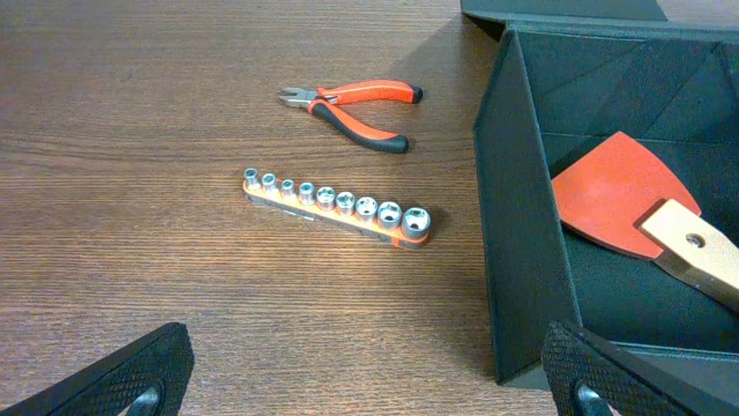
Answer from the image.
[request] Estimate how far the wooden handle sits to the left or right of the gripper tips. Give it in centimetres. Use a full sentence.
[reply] Lining my fingers up with the wooden handle takes a sideways move of 18.2 cm to the right.
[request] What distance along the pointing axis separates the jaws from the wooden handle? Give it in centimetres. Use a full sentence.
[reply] Counting only the direction the gripper points, the wooden handle is ahead of the jaw tips by 10.1 cm.
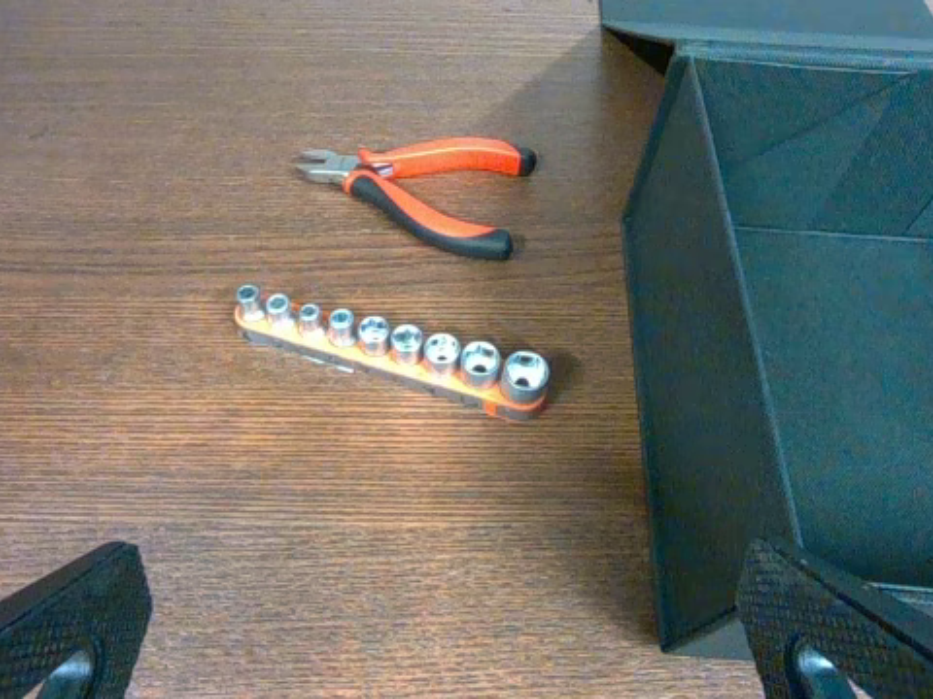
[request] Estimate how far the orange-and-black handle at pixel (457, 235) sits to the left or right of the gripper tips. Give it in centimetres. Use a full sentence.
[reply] Lining my fingers up with the orange-and-black handle at pixel (457, 235) takes a sideways move of 0.4 cm to the right.
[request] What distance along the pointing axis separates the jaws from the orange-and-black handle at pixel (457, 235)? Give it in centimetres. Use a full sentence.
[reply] Counting only the direction the gripper points, the orange-and-black handle at pixel (457, 235) is ahead of the jaw tips by 18.8 cm.
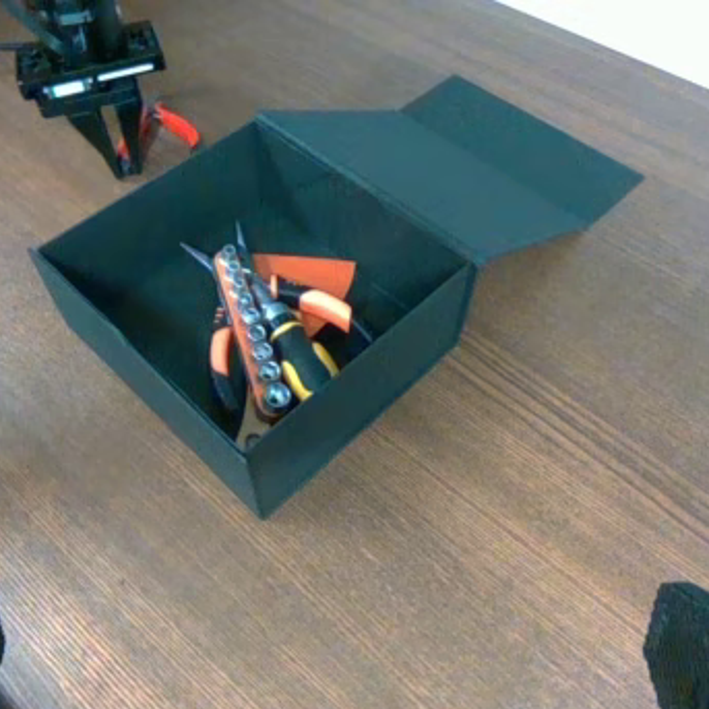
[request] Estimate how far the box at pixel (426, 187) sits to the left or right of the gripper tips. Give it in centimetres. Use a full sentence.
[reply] Lining my fingers up with the box takes a sideways move of 6.9 cm to the right.
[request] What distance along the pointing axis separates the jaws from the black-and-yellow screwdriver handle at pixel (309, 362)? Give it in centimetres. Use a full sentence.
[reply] Counting only the direction the gripper points, the black-and-yellow screwdriver handle at pixel (309, 362) is ahead of the jaw tips by 29.6 cm.
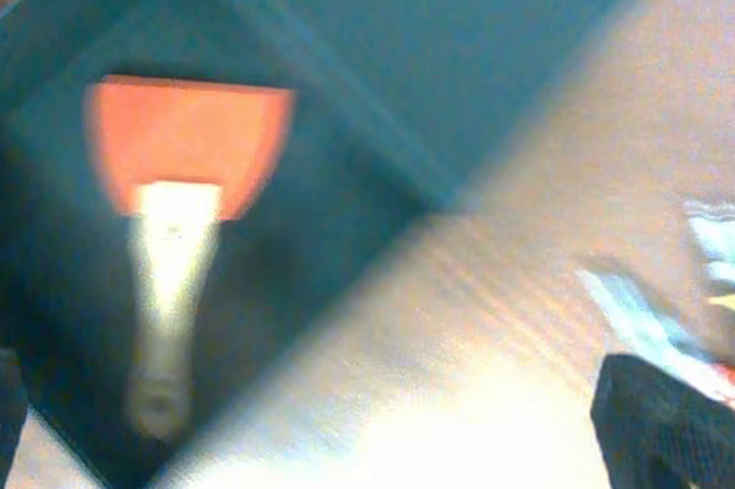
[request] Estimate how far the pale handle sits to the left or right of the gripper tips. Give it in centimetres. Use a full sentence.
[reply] Lining my fingers up with the pale handle takes a sideways move of 7.0 cm to the left.
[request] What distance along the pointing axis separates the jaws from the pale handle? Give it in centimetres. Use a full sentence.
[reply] Counting only the direction the gripper points, the pale handle is ahead of the jaw tips by 18.9 cm.
